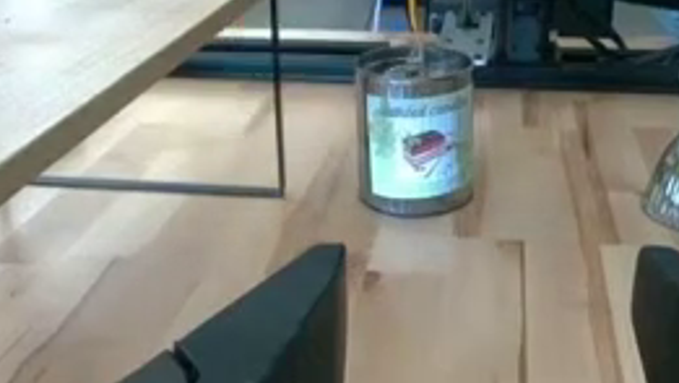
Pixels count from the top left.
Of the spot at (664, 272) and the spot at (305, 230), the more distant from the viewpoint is the spot at (305, 230).
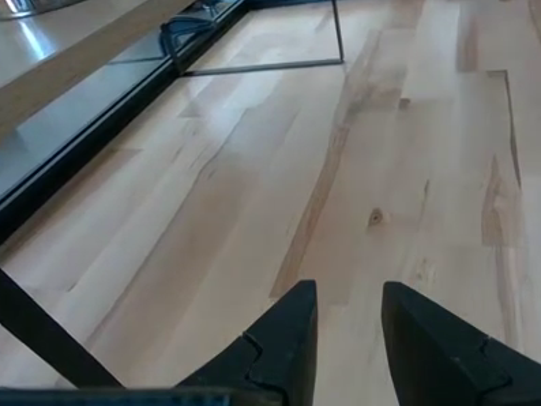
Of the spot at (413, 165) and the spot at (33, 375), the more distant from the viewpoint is the spot at (413, 165).
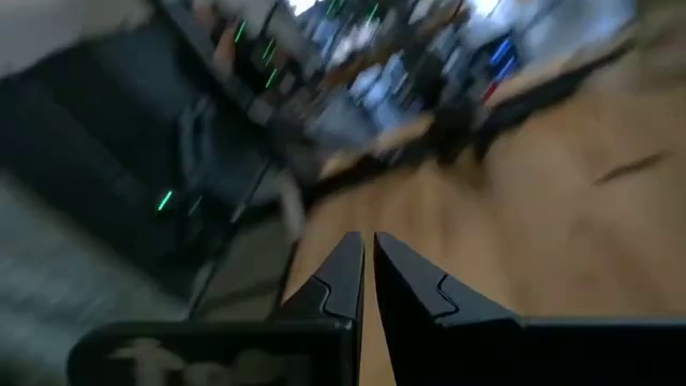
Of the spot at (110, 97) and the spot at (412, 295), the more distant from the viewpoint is the spot at (110, 97).
